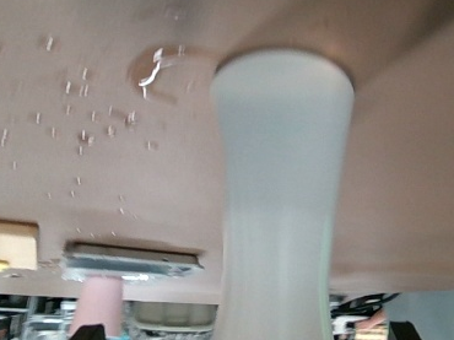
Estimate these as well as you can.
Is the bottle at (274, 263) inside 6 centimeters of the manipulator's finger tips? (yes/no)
Yes.
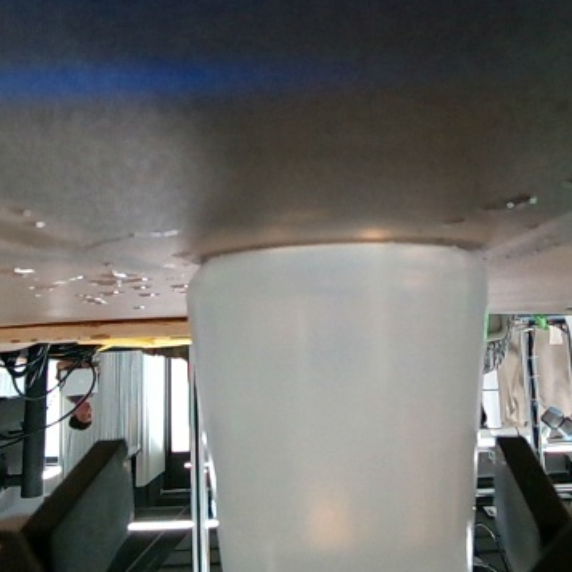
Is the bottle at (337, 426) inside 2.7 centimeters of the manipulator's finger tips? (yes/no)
No.
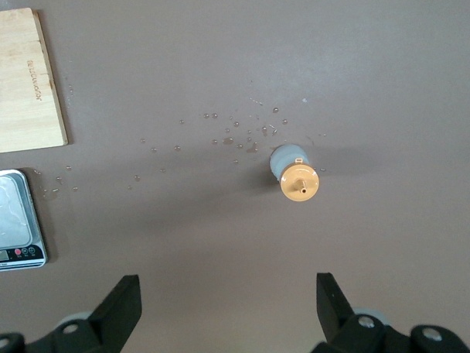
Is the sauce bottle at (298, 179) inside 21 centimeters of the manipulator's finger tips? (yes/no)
No.
